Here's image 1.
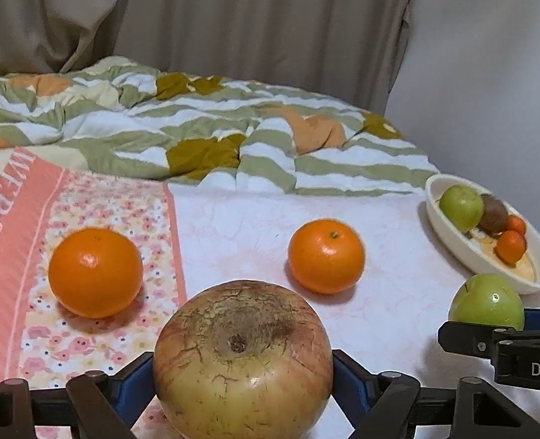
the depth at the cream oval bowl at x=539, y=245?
Approximately 398 millimeters
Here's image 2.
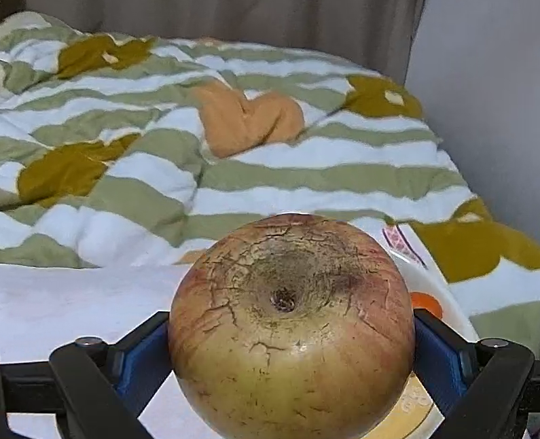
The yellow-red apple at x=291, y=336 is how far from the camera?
Approximately 117 millimeters
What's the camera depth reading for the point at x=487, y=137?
Approximately 1052 millimeters
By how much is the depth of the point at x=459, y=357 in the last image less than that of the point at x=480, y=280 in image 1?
101 millimeters
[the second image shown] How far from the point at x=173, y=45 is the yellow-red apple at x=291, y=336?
Approximately 1143 millimeters
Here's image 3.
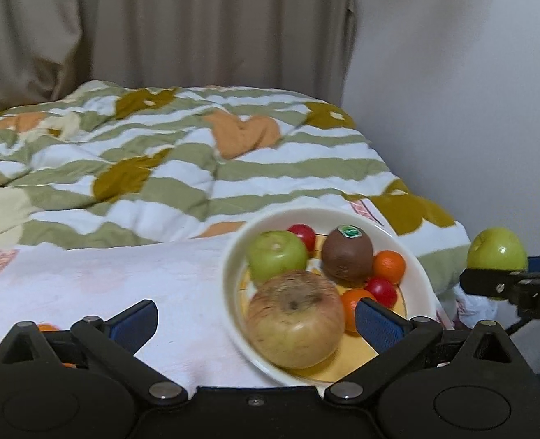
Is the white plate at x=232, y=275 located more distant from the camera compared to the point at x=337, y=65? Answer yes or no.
No
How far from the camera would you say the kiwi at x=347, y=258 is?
Approximately 273 millimeters
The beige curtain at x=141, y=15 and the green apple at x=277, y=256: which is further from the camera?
The beige curtain
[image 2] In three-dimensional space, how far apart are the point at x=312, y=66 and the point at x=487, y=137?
Approximately 458 millimeters
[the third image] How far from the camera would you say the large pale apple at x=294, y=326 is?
Approximately 190 millimeters
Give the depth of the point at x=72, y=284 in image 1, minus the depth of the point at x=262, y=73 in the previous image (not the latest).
-952 millimeters
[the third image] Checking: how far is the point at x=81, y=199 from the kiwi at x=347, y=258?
Approximately 579 millimeters
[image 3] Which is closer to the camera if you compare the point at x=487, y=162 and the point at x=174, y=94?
The point at x=487, y=162
